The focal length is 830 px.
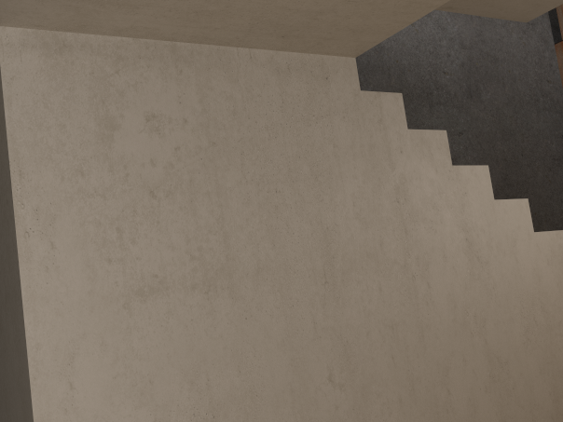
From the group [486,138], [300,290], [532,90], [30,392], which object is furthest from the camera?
[532,90]

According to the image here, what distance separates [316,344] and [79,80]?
140cm

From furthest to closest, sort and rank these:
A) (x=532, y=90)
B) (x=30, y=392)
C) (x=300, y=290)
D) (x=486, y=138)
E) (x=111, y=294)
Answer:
1. (x=532, y=90)
2. (x=486, y=138)
3. (x=300, y=290)
4. (x=111, y=294)
5. (x=30, y=392)

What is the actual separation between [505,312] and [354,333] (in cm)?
93

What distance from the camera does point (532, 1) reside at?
4253mm

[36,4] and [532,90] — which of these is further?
[532,90]

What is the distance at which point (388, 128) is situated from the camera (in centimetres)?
387

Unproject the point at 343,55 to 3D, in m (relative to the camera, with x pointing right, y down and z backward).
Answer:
(0.29, -0.72, -3.80)

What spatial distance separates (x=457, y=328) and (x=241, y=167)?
130 cm

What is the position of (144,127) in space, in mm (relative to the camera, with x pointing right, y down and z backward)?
(-526, -324, -3231)

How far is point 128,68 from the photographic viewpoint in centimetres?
325

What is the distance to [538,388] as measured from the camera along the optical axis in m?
4.03

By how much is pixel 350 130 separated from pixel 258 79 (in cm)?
50

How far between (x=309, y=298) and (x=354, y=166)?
662 mm

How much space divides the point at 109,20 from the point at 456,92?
2.83m

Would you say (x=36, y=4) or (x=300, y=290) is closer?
(x=36, y=4)

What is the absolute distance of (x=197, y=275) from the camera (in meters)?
3.21

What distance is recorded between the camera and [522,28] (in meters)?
5.78

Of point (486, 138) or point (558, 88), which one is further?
point (558, 88)

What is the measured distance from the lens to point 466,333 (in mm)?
3860

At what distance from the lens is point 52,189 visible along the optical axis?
2.99m

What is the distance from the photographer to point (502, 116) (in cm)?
549

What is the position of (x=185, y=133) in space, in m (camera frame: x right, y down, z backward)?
(-0.38, -0.31, -3.31)
